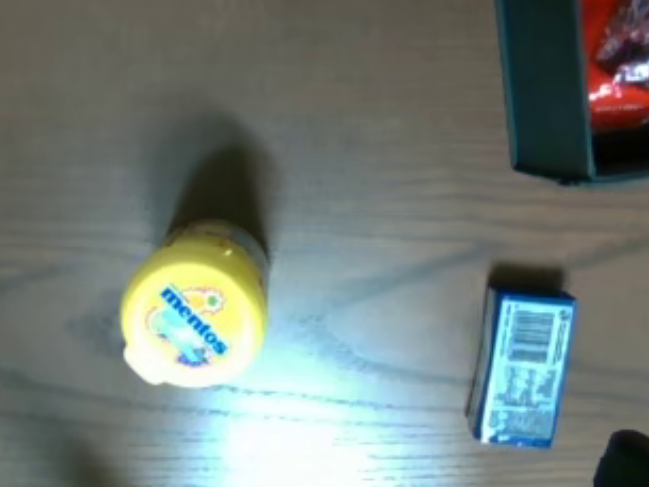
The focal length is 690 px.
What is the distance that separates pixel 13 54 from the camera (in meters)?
0.322

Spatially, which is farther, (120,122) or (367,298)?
(367,298)

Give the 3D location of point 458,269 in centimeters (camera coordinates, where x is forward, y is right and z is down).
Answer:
(35.7, 6.7, 1.3)

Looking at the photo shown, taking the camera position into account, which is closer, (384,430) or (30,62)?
(30,62)

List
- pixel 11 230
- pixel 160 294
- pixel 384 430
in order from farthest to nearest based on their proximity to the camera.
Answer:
pixel 384 430
pixel 11 230
pixel 160 294

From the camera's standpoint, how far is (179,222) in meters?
0.343

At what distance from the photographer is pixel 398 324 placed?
1.181 feet

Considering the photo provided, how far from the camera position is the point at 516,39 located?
318mm

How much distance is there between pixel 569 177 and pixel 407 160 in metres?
0.083

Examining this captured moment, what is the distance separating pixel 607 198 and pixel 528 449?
0.137 meters

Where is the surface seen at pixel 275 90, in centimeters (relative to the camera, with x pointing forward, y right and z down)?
(33.4, -2.4, -7.5)

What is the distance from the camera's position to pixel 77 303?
13.66 inches

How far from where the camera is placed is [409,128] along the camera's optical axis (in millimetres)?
342

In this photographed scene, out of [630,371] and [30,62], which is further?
[630,371]

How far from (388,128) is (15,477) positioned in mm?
269

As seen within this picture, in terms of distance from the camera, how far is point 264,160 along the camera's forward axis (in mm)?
340

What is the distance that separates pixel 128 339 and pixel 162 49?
14.7 centimetres

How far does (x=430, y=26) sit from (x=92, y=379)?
9.71 inches

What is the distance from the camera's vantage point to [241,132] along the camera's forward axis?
337 mm

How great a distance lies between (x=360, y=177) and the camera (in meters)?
0.345

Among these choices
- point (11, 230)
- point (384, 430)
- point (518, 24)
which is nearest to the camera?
point (518, 24)

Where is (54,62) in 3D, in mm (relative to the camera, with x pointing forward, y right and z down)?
(325, -132, -88)

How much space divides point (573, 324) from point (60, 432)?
26.6cm
